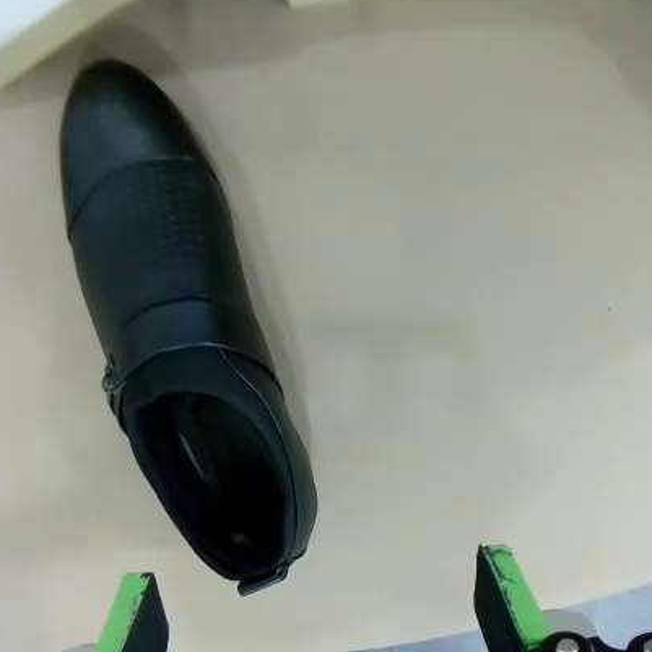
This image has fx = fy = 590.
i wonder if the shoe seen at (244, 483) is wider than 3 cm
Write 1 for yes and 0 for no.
1

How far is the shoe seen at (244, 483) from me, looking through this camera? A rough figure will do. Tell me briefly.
The distance between the lens and the shoe seen at (244, 483) is 0.26 m.

